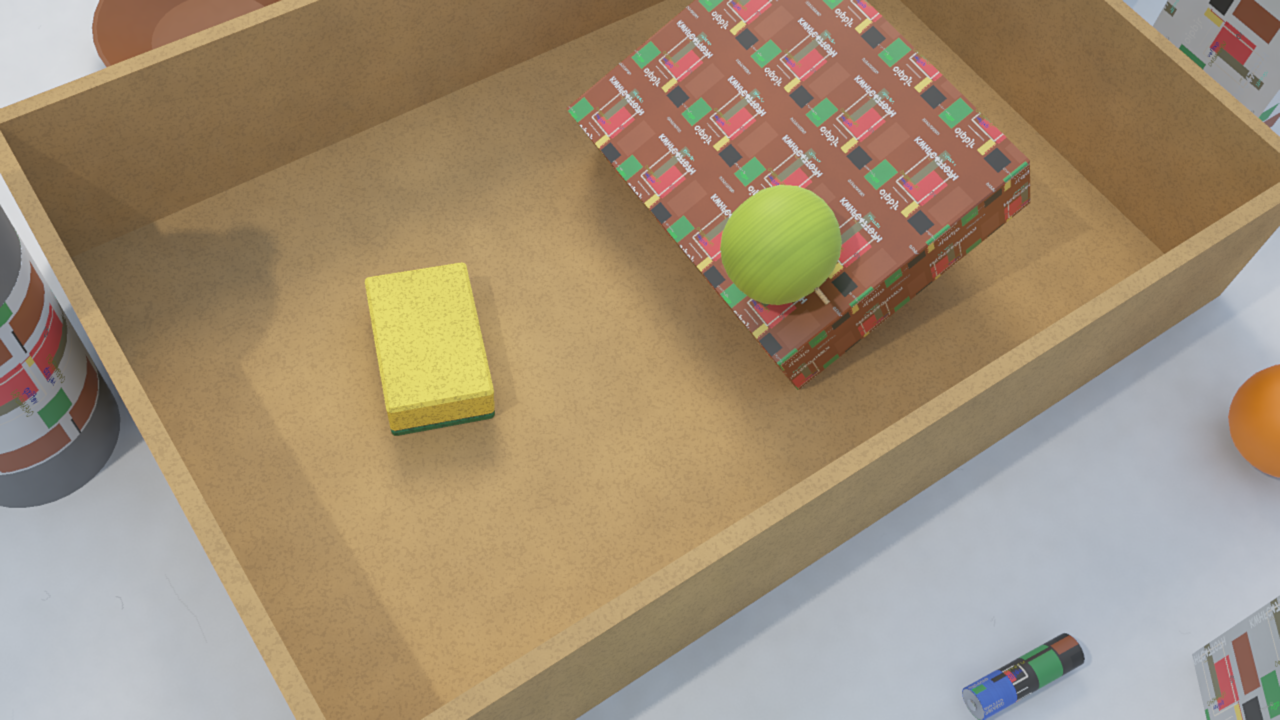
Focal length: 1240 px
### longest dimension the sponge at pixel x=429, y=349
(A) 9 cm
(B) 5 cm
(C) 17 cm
A

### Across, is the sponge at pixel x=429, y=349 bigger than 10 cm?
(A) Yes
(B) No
B

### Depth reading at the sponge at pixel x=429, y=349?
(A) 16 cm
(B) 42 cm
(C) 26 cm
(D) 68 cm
D

